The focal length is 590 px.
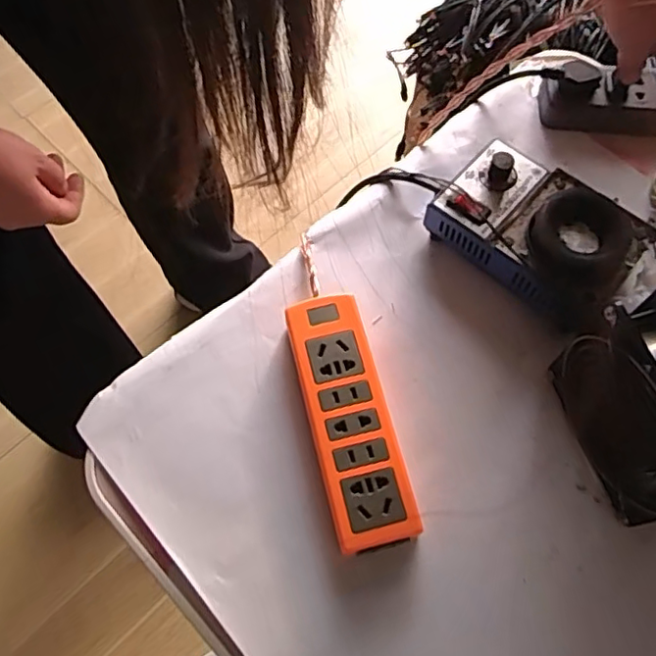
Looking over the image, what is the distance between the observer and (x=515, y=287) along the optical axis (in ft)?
1.500

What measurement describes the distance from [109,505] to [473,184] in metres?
0.360

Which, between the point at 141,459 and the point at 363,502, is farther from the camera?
the point at 141,459

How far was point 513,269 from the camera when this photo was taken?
446mm

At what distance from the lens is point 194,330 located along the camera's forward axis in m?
0.464

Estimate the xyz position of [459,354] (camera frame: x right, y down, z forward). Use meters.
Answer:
(0.101, 0.020, 0.456)

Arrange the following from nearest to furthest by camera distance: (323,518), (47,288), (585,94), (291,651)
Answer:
1. (291,651)
2. (323,518)
3. (585,94)
4. (47,288)

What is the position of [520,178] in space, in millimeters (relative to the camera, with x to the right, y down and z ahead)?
(154, -120, 474)

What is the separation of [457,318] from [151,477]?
0.258 m

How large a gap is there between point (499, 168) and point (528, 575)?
0.296 metres

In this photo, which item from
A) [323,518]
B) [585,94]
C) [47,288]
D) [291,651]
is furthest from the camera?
[47,288]

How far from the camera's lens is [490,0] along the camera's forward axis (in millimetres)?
777

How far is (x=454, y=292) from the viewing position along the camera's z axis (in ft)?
1.579

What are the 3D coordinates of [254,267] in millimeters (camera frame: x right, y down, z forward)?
(-118, -97, 948)

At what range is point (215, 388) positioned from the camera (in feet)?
1.459

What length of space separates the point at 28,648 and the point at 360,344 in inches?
27.52

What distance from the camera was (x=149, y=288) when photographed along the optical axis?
103.7 cm

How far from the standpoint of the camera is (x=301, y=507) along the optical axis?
0.408 meters

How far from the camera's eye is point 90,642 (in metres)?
0.823

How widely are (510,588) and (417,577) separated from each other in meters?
0.061

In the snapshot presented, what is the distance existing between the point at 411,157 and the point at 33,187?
31.5cm

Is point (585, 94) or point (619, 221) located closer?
point (619, 221)

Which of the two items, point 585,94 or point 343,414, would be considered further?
point 585,94
